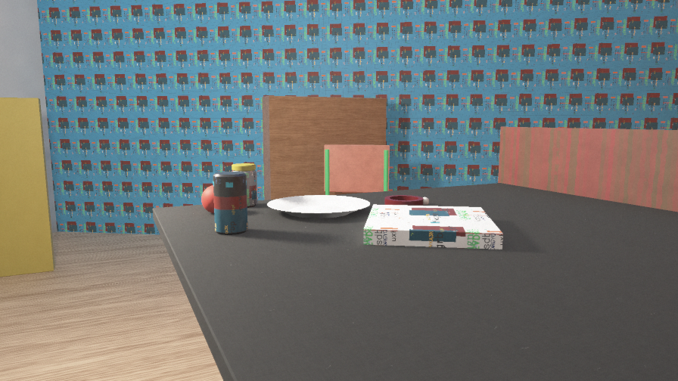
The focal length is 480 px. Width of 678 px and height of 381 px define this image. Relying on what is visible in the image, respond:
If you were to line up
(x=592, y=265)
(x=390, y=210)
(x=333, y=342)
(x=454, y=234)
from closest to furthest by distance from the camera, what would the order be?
(x=333, y=342) < (x=592, y=265) < (x=454, y=234) < (x=390, y=210)

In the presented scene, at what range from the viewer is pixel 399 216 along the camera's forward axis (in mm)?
999

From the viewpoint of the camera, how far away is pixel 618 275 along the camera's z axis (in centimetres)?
71.7

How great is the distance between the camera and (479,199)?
4.554ft

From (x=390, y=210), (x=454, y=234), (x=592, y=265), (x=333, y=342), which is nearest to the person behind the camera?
(x=333, y=342)

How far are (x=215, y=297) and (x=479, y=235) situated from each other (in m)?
0.476

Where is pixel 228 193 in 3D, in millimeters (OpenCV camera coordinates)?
(-217, 7, 950)

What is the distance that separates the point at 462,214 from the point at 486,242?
169 millimetres

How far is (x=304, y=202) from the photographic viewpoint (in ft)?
4.221

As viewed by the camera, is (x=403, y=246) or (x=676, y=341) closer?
(x=676, y=341)

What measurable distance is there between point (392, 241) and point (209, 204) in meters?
0.492

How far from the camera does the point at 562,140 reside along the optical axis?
150.5 cm

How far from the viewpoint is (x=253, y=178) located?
1.260 m

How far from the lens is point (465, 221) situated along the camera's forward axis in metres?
0.955

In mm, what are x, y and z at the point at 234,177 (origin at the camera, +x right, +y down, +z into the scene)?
(-207, -26, 949)

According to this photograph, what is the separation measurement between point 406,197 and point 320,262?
57.7 cm

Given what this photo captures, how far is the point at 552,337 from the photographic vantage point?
513mm

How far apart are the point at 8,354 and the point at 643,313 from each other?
2.424 meters

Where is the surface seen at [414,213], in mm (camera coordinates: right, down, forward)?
(161, 49, 1031)

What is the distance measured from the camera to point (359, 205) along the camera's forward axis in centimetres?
121.4

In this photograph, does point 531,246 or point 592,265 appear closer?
point 592,265

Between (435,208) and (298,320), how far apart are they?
609 mm
